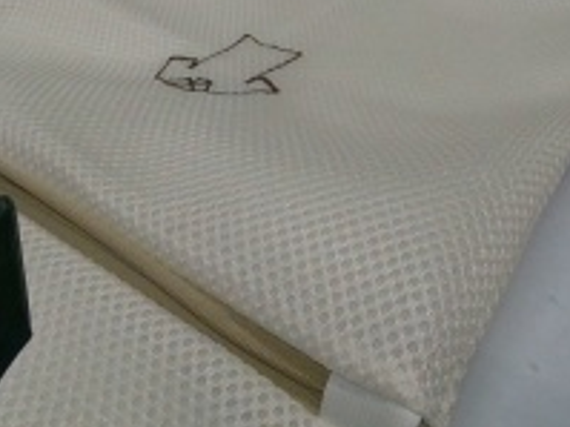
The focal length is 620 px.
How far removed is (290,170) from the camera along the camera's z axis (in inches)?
7.92

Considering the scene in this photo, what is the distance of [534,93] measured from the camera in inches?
10.57

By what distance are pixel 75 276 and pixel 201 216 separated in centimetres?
4.1

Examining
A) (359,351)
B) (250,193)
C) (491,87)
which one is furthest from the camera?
(491,87)

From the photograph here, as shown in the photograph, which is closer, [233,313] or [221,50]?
[233,313]

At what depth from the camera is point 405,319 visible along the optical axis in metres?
0.156

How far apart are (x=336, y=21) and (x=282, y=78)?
6.6cm

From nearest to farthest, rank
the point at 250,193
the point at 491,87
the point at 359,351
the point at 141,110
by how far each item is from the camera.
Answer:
1. the point at 359,351
2. the point at 250,193
3. the point at 141,110
4. the point at 491,87

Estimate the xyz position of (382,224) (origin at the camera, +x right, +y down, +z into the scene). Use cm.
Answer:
(2.7, 0.3, 17.7)

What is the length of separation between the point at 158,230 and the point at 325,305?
56 millimetres

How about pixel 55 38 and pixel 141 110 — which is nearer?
pixel 141 110

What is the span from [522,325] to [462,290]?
0.036 m

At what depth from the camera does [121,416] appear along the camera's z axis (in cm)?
15.6

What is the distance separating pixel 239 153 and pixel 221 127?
2.1 centimetres

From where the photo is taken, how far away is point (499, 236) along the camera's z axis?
0.183 meters

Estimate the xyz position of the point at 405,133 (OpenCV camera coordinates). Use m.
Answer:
(0.045, -0.030, 0.236)

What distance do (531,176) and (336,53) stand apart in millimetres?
122

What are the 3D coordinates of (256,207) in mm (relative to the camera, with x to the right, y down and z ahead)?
(-9, -2, 187)

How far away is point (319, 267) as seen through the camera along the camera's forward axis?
6.63 inches

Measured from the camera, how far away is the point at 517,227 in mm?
188

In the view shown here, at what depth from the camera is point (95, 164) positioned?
0.204m

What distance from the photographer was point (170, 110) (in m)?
0.238

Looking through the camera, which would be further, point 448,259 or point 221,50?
point 221,50
